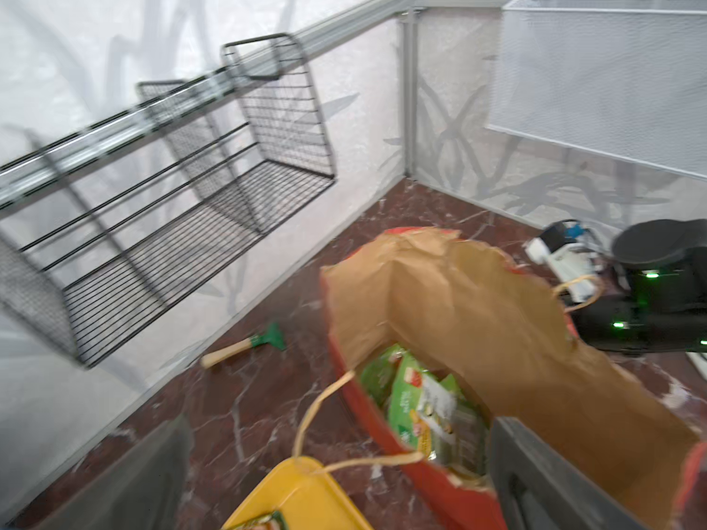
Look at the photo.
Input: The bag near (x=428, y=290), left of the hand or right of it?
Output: right
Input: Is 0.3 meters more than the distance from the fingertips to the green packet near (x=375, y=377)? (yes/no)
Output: no
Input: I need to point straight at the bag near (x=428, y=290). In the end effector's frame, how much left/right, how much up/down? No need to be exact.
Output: It's 12 centimeters right and 14 centimeters down in the gripper's frame.
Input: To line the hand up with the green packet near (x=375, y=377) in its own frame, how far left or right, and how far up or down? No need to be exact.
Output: You'd move 6 centimeters right and 30 centimeters down.
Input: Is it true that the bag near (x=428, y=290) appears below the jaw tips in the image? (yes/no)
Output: No.
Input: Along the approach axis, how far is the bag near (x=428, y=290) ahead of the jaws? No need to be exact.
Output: Something like 29 centimeters.
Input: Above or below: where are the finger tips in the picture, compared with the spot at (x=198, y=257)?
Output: The finger tips appear below the spot at (x=198, y=257) in the picture.
